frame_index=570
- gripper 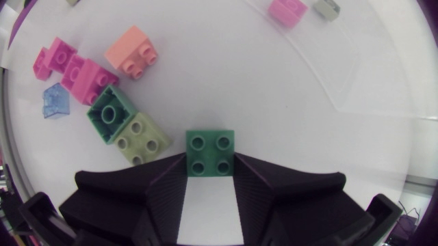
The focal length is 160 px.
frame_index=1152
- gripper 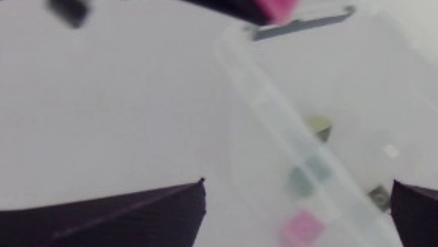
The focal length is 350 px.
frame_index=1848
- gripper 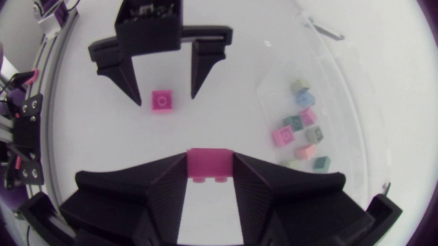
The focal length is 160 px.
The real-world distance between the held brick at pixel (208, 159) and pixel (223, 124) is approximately 159 millimetres.
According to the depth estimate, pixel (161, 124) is 230 millimetres from the camera.
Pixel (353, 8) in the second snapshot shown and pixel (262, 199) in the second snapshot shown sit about 215 millimetres from each other.
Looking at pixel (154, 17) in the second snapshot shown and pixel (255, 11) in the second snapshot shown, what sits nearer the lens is pixel (255, 11) in the second snapshot shown.
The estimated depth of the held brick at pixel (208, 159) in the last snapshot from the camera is 97 millimetres.
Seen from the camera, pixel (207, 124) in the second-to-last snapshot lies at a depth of 415 millimetres.
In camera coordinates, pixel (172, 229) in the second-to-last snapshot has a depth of 91 millimetres.
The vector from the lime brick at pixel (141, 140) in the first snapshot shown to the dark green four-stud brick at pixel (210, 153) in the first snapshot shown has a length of 46 millimetres.
